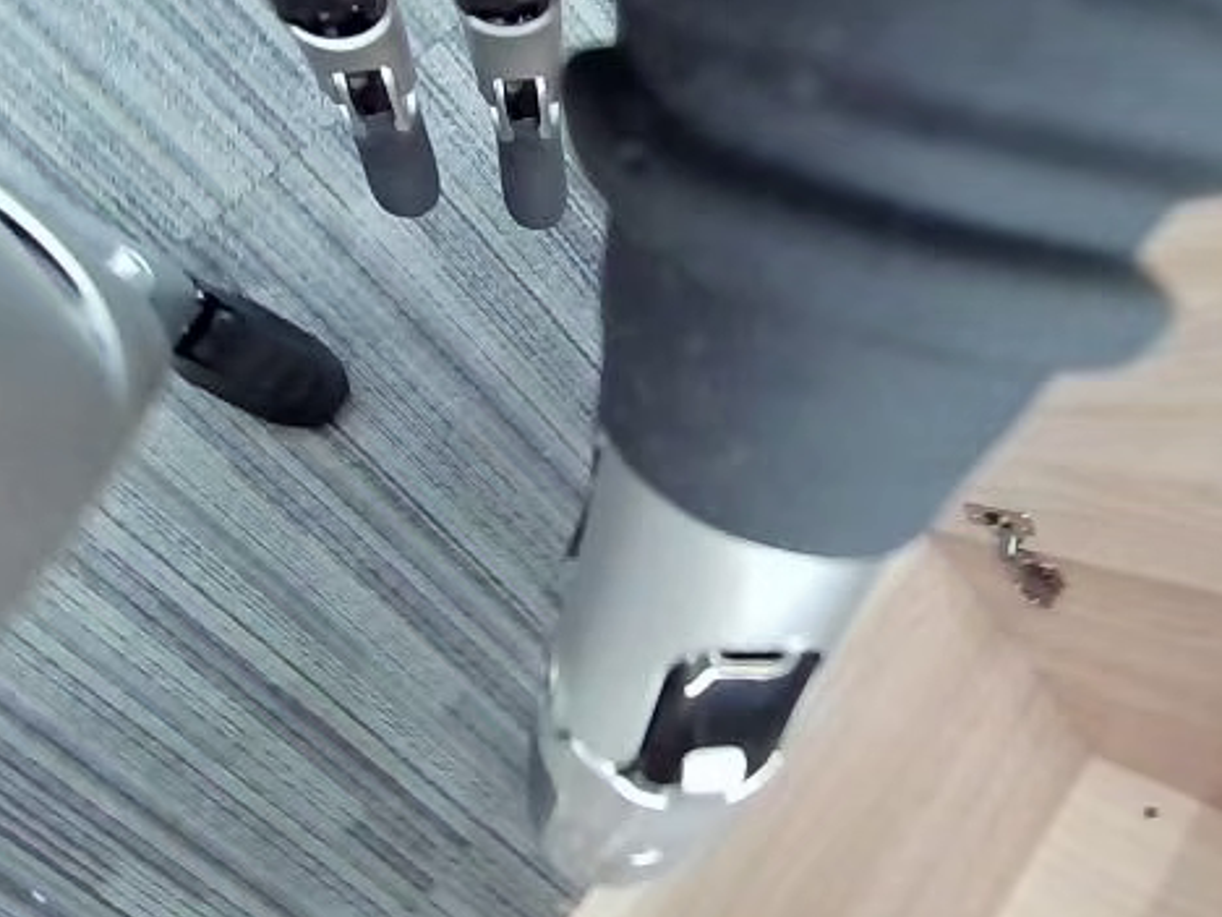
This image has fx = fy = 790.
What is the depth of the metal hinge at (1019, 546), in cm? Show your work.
True size ≈ 9.4 cm
Edges: (992, 507), (1057, 598)
Size in the image = √((1057 − 992)² + (598 − 507)²) = 112 px
Depth = focal length × true size / size in the image = 790 × 9.4 / 112 = 66.3 cm
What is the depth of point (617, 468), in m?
0.061
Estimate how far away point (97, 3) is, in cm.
51.4
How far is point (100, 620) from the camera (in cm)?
51.5
